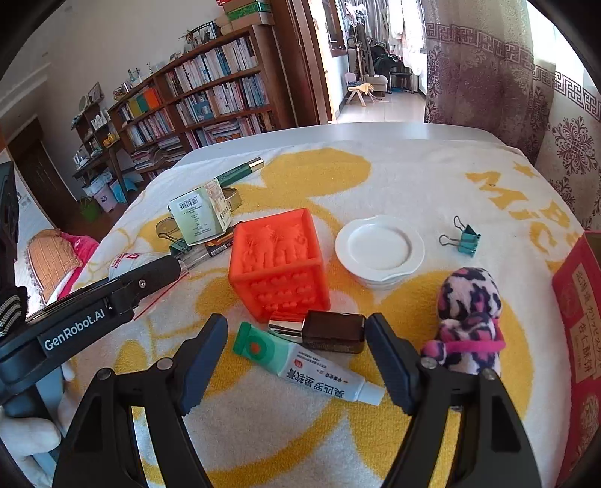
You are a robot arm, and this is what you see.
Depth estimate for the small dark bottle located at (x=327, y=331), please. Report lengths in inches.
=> Approx. 4.9 inches.
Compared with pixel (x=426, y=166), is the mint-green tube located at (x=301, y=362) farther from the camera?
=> No.
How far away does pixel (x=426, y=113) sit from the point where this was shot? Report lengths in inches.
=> Approx. 18.0 inches.
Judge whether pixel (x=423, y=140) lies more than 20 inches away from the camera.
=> No.
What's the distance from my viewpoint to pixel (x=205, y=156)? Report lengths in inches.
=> Approx. 18.2 inches.
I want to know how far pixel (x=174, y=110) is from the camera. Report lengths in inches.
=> Approx. 49.0 inches.
